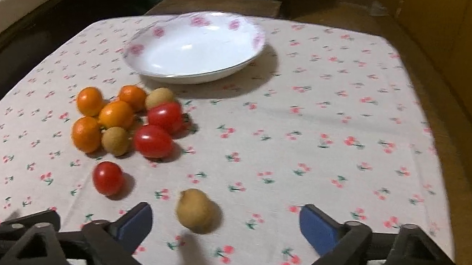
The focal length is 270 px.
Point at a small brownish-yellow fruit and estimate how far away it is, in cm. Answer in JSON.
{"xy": [115, 138], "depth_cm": 23.0}
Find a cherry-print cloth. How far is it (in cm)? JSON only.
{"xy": [323, 122], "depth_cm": 25.8}
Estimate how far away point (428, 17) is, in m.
0.634
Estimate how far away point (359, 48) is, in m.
0.356
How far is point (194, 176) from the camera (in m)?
0.226
